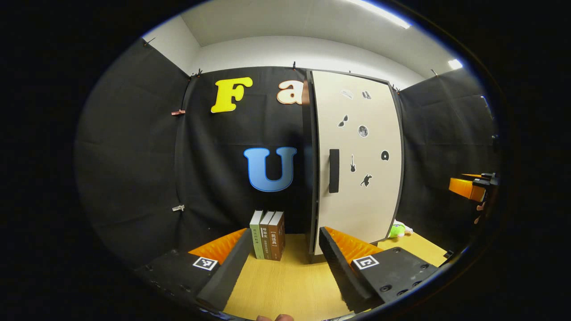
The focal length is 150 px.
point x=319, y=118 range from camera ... 0.45 metres.
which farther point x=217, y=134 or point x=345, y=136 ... Point x=217, y=134.
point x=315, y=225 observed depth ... 0.48 metres.
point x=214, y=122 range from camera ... 0.82 metres.
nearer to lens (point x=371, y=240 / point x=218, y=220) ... Point x=371, y=240.
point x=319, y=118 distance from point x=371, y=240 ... 0.62 metres.
